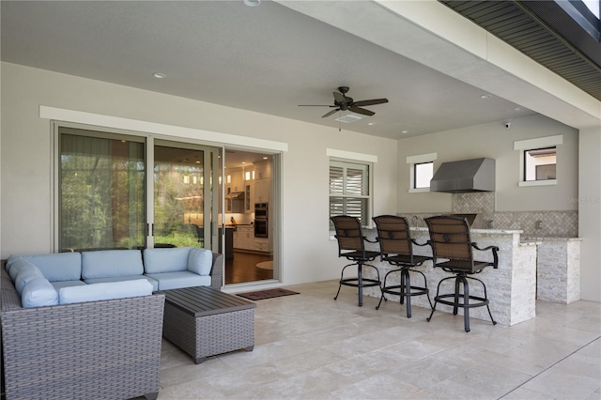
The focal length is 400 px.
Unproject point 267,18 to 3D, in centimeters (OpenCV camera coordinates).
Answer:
(-29, -156, 344)

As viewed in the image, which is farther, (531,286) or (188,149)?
(188,149)

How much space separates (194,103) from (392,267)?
12.1ft

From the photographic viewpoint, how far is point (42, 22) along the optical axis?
3.51 meters

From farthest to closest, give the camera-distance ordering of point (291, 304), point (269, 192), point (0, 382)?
1. point (269, 192)
2. point (291, 304)
3. point (0, 382)

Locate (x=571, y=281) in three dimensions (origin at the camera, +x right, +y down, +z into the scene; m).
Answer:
(3.83, 1.15, 5.64)

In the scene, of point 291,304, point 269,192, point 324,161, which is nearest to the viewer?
point 291,304

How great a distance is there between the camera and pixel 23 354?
84.8 inches

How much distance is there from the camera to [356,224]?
5184 mm

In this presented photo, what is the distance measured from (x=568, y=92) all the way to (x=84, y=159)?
591 cm

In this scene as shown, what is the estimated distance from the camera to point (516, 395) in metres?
2.66

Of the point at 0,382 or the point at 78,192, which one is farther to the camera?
the point at 78,192

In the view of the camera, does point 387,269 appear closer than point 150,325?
No

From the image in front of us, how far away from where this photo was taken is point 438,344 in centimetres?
372

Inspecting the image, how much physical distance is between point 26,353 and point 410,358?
273cm

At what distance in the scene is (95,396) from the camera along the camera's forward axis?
237 cm

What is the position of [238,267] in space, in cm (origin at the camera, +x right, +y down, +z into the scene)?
(-137, 147, 876)

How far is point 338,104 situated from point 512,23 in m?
2.28

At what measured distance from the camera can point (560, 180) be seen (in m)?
6.24

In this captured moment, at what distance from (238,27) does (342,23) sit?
1252 millimetres

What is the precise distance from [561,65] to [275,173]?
4.28 meters

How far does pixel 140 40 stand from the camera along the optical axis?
12.7ft

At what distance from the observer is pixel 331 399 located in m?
2.59
